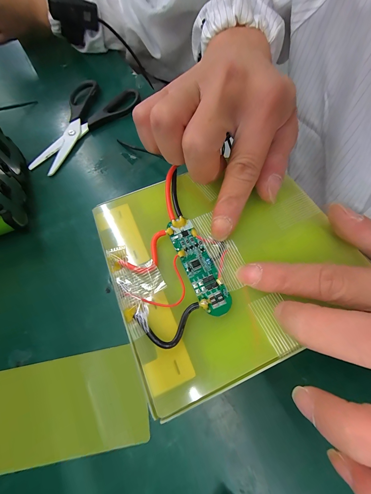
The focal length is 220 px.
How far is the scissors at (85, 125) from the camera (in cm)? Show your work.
Edges: (30, 170), (129, 89)
Physical span across the view: about 18.3 cm
Apparent span = sqrt((129 - 30)^2 + (170 - 89)^2) = 128 px
Distance from the camera = focal length * physical span / apparent span = 220 * 18.3 / 128 = 31.5 cm
